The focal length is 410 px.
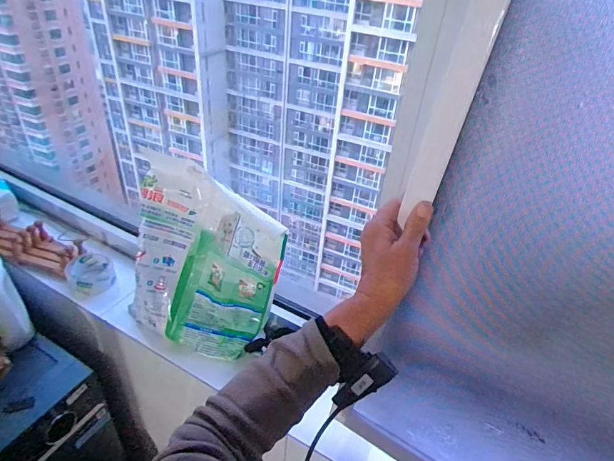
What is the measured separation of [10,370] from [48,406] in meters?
0.100

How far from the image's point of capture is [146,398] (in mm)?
959

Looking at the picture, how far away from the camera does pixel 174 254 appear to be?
2.446 feet

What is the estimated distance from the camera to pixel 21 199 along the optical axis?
3.641 feet

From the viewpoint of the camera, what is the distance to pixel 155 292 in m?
0.731

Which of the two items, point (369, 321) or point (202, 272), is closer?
point (369, 321)

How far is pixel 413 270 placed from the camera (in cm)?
42.4

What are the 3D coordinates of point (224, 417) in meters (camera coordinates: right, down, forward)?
(-0.078, 0.177, 0.384)

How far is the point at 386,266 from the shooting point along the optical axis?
0.416 metres

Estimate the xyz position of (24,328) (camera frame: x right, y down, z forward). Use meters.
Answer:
(-0.586, 0.204, 0.842)

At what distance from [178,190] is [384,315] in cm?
43.8

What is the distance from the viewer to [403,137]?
0.496 m

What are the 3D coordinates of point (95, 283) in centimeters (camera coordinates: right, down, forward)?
(-44.1, 11.1, 84.8)

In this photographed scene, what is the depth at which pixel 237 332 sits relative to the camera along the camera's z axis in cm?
76.2

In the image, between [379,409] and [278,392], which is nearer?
[278,392]

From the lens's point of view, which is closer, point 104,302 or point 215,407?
point 215,407

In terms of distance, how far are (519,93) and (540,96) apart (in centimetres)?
3.9

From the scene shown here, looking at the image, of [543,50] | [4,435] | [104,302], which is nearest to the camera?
[543,50]

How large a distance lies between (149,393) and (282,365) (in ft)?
2.302

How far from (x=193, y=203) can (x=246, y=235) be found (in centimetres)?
11.6

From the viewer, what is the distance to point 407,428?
0.598 meters

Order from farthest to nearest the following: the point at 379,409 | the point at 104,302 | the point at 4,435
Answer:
the point at 104,302
the point at 4,435
the point at 379,409

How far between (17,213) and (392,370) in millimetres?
1030
